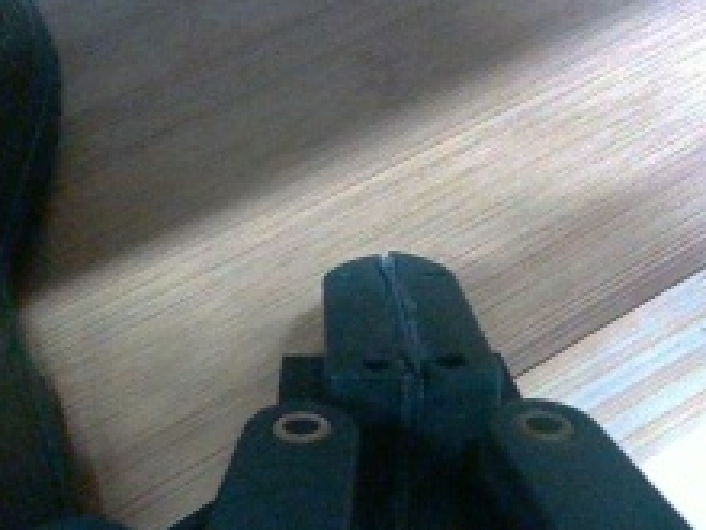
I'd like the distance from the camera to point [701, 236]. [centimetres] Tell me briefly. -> Estimated at 12.5 centimetres.
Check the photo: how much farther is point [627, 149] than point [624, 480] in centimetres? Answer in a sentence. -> Depth difference is 7.4 centimetres.
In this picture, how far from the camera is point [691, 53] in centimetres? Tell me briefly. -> About 15.1 centimetres.
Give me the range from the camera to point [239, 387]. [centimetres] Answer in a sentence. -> The depth is 10.5 centimetres.
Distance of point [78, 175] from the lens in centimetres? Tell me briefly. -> 14.6 centimetres or so.
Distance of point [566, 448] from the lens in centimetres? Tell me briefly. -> Roughly 6.8 centimetres from the viewpoint.
